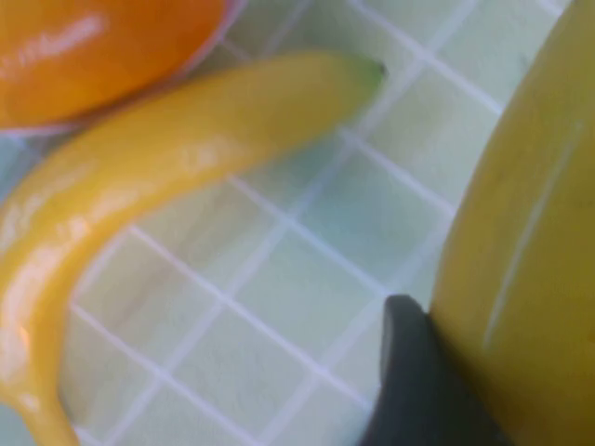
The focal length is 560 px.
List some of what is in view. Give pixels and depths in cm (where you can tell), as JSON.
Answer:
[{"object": "held banana", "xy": [530, 251]}, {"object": "loose banana", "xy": [186, 154], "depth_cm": 18.2}]

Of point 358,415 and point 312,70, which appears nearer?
point 312,70

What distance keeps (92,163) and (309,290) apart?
89 millimetres

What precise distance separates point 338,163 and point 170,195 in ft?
0.208

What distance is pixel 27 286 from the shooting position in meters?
0.190

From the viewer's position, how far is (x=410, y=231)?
20.9 cm

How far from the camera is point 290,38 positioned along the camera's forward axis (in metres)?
0.209

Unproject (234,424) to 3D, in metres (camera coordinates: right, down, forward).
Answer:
(-0.024, 0.074, 0.220)

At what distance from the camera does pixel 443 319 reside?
0.098 meters

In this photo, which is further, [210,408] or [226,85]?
[210,408]

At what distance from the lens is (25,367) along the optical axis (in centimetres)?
19.7

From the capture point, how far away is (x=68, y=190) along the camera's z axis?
0.610 feet

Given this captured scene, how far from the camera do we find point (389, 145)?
208 mm

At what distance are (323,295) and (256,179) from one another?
0.051 meters

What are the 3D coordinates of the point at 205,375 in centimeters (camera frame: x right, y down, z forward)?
(-3.5, 5.5, 22.0)

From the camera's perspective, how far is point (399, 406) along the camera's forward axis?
0.074 metres

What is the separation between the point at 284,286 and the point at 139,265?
2.26 inches
